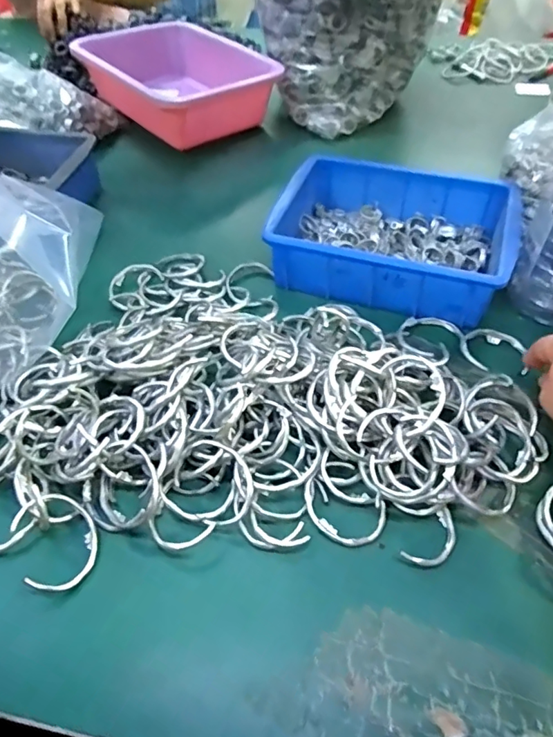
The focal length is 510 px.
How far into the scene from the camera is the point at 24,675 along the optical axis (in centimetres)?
32.8

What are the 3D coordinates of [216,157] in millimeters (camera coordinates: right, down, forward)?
(-92, -324, 778)

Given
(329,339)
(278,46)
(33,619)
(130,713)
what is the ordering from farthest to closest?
(278,46), (329,339), (33,619), (130,713)

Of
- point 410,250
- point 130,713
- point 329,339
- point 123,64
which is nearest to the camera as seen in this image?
point 130,713

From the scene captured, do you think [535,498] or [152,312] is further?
[152,312]

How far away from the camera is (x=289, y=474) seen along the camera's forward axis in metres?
0.404

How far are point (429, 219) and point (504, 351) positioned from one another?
0.196 meters

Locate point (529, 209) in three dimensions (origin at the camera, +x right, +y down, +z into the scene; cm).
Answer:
(27.0, -17.0, 54.1)

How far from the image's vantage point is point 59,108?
704 millimetres

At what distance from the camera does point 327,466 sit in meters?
0.402

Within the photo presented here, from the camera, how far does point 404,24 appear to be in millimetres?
717

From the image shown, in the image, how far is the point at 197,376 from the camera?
1.455 feet

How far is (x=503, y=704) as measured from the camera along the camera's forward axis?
31.0 cm

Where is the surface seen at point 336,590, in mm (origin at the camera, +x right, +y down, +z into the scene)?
(42, 155, 353)

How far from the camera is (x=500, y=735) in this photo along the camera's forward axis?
299mm

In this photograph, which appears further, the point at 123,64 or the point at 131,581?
the point at 123,64

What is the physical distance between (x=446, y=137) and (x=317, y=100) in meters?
0.288

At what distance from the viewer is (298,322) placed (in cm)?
52.1

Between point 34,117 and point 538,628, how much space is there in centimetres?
80.5

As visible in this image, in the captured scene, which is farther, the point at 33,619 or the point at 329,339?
the point at 329,339

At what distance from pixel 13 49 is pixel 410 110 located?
2.655 feet

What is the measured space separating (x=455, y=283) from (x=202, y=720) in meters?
0.407

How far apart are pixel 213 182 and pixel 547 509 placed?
59.8 centimetres
